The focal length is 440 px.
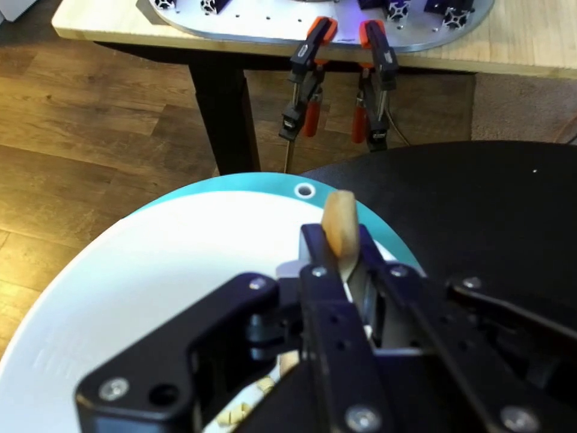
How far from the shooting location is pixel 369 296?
138 millimetres

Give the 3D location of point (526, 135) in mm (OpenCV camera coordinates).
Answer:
(757, -258, 1466)

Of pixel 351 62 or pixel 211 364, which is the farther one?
pixel 351 62

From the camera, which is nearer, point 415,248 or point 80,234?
point 415,248

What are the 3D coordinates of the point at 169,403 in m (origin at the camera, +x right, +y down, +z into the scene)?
(-0.023, 0.036, 0.083)

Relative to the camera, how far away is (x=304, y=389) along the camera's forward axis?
0.288 ft

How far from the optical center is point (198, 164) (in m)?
1.43

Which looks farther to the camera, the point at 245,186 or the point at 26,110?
the point at 26,110

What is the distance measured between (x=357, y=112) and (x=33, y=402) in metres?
0.52

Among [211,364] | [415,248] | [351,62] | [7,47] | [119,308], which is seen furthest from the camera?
[7,47]

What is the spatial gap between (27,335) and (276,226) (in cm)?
18.2

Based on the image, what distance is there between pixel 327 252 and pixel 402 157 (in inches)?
16.20

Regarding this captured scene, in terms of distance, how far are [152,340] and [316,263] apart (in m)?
0.06

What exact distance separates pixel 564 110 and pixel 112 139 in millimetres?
1509

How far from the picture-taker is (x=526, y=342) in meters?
0.12

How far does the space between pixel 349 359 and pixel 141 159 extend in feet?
4.81

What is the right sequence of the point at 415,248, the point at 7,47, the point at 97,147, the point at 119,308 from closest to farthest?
the point at 119,308 < the point at 415,248 < the point at 97,147 < the point at 7,47

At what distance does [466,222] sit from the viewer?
1.618 ft

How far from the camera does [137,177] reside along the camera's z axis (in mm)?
1411

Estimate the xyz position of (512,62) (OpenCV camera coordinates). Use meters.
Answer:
(0.254, -0.175, 0.522)

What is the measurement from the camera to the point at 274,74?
160.3cm

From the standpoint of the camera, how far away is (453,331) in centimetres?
9.7

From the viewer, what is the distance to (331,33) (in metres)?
0.53
